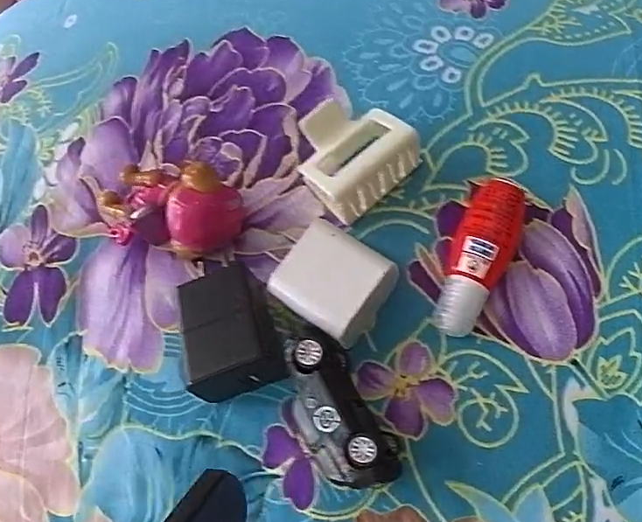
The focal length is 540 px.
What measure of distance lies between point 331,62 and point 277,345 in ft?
0.556

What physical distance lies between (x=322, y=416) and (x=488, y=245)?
4.03 inches

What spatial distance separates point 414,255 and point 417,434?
0.083 m

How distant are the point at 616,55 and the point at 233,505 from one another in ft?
0.989

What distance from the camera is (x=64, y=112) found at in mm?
342

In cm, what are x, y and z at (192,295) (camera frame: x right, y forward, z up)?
(-5.9, 24.1, -1.5)

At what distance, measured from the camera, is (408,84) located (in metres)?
0.284

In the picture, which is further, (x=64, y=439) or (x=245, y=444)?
(x=64, y=439)

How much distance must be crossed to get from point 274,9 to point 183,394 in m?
0.243

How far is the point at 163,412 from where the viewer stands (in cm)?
24.7

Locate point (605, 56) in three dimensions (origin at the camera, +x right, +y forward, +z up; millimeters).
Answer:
(157, 265, 125)

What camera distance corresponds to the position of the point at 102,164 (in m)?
0.312

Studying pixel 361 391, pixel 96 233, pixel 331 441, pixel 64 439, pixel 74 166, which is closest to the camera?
pixel 331 441

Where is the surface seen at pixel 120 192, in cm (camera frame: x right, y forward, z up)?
(-12.1, 30.3, 4.1)

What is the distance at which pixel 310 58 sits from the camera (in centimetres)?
30.6

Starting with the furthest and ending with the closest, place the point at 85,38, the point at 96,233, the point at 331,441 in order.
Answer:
the point at 85,38 > the point at 96,233 > the point at 331,441

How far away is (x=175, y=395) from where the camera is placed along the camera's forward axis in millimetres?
249

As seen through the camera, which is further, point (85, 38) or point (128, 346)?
point (85, 38)

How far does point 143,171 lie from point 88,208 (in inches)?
2.16

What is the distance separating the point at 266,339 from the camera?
0.734 feet

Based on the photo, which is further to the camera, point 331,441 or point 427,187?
point 427,187

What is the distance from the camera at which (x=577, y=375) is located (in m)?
0.213

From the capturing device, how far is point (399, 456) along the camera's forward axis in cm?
21.7
